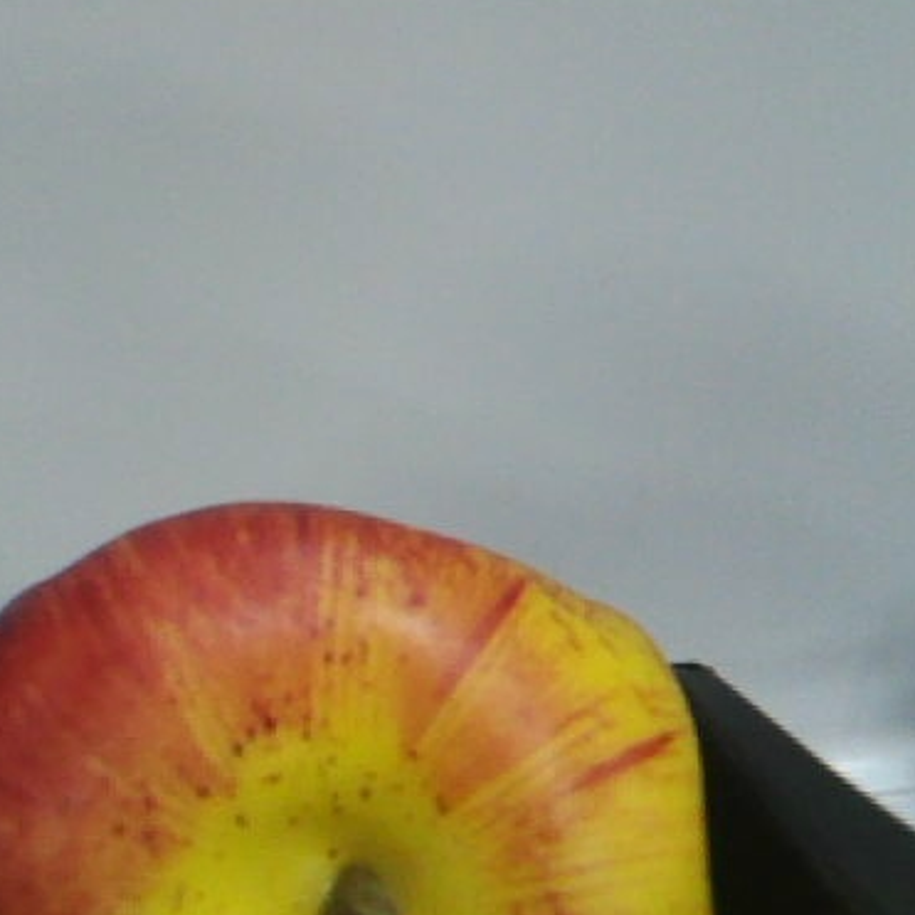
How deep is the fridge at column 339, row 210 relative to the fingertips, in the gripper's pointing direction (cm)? The fridge at column 339, row 210: 11.2 centimeters.
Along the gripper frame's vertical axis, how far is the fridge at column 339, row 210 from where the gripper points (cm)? Approximately 3.2 centimeters up.
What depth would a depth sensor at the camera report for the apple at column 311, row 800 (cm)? Depth: 8.5 centimeters.
